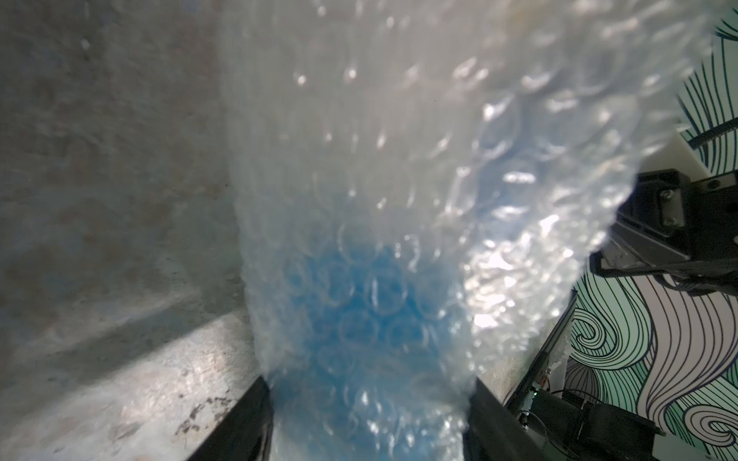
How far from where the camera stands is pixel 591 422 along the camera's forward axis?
0.37 meters

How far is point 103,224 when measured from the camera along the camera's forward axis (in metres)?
0.09

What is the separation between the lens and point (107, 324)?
0.295 ft

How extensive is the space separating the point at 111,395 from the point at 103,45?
0.11 metres

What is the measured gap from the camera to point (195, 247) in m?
0.10

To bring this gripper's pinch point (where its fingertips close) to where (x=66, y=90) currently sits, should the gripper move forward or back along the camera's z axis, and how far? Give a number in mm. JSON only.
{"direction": "back", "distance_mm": 19}

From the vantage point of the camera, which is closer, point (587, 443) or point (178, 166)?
point (178, 166)

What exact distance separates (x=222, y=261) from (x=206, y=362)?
42mm

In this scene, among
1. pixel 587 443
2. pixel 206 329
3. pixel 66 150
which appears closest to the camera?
pixel 66 150

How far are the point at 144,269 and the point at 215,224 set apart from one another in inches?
1.08

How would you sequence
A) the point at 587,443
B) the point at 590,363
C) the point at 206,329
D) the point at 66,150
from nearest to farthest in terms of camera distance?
the point at 66,150, the point at 206,329, the point at 587,443, the point at 590,363

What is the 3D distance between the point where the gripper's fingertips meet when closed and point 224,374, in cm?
6.8

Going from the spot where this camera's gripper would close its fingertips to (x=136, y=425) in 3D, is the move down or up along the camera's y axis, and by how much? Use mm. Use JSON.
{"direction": "down", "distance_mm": 19}

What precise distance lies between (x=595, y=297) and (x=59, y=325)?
0.80m

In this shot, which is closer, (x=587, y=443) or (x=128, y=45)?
(x=128, y=45)

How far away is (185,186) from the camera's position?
0.320 feet

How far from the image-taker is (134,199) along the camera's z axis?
8.9 centimetres

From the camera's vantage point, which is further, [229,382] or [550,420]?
[550,420]

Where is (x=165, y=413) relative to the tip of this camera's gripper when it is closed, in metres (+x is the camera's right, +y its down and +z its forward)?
(-0.081, 0.018, 0.010)

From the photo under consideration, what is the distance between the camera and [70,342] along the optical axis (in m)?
0.09

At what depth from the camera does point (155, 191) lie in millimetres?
92

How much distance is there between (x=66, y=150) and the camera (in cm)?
7.8

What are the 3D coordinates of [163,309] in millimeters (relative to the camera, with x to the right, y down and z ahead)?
(-77, 27, 99)

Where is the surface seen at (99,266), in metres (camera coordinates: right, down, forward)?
(-0.089, 0.010, 0.086)

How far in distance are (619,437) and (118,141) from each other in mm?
573

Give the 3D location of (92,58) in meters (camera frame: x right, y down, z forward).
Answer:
(-0.082, -0.050, 0.078)

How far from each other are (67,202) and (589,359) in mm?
884
